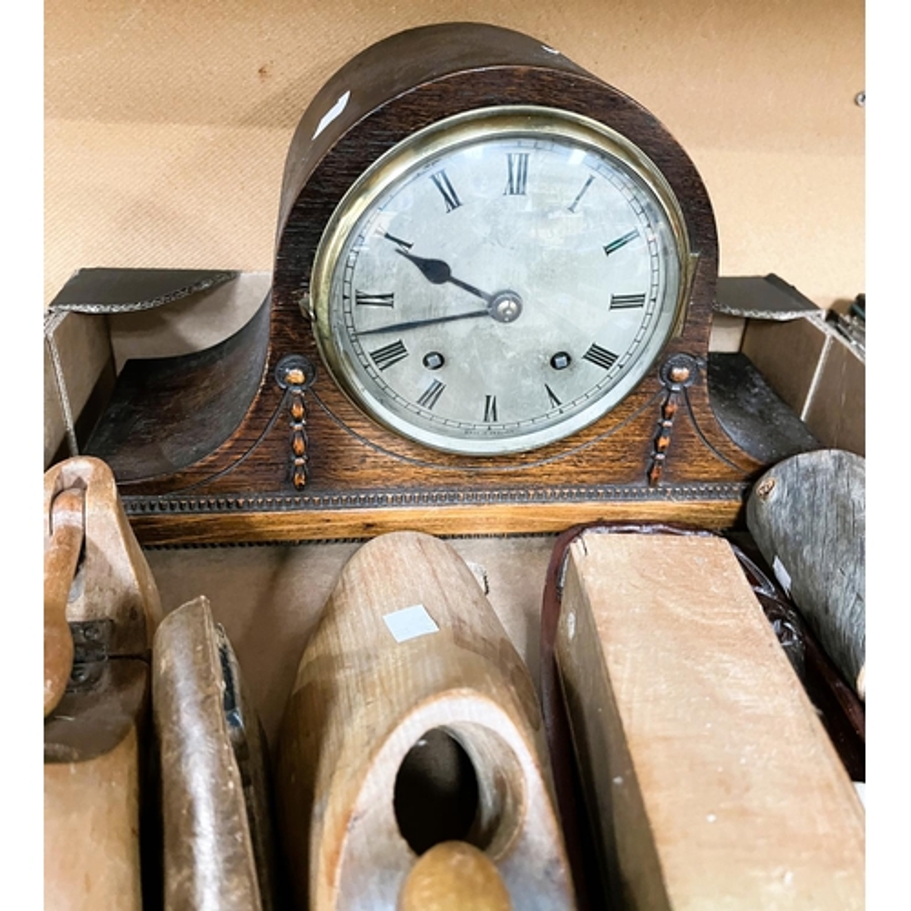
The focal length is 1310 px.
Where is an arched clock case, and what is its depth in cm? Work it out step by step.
Location: (450, 319)
Edges: (128, 505), (702, 183)
Size in pixels = sqrt((702 - 128)**2 + (505 - 183)**2) = 658 px
Physical size ~ 27.2 cm
Distance = focal length * physical size / size in pixels = 1310 * 27.2 / 658 = 54.2 cm
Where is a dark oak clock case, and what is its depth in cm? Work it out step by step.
Location: (345, 461)
Edges: (121, 483), (711, 221)
Size in pixels = sqrt((711 - 121)**2 + (483 - 221)**2) = 646 px
Physical size ~ 28.0 cm
Distance = focal length * physical size / size in pixels = 1310 * 28.0 / 646 = 56.8 cm
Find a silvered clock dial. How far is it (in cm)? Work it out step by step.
Location: (500, 281)
Edges: (325, 361), (671, 197)
Size in pixels = sqrt((671 - 325)**2 + (361 - 197)**2) = 383 px
Physical size ~ 15.4 cm
Distance = focal length * physical size / size in pixels = 1310 * 15.4 / 383 = 52.7 cm
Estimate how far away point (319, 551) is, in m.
0.592
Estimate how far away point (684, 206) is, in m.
0.521
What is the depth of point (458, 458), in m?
0.571
